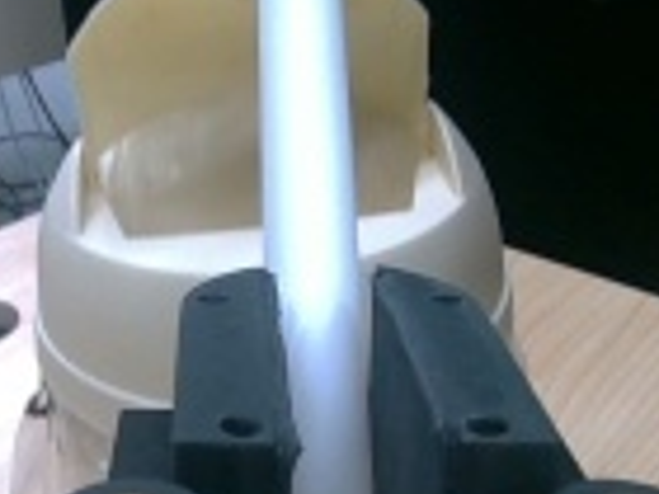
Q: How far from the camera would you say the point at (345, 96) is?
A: Somewhere near 4.8in.
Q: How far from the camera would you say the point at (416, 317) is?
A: Somewhere near 3.7in.
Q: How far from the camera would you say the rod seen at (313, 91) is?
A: Somewhere near 4.7in.
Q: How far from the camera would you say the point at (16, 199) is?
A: Somewhere near 73.1in.
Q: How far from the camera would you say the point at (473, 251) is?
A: Somewhere near 10.3in.
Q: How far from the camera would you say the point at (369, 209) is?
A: Somewhere near 10.2in.
